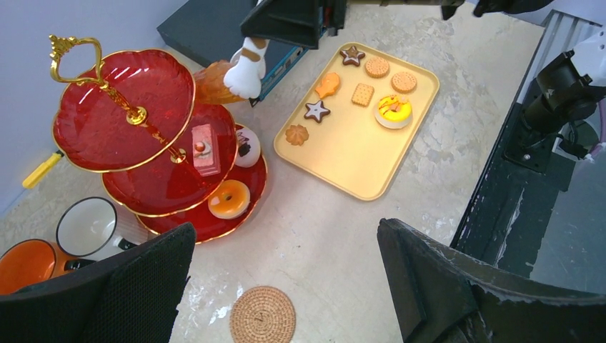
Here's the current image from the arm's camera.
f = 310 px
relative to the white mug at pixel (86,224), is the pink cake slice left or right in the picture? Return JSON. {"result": "right"}
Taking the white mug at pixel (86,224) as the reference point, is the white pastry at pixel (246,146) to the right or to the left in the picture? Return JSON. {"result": "right"}
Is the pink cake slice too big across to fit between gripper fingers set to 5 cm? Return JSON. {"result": false}
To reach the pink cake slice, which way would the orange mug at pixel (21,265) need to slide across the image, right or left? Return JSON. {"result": "right"}
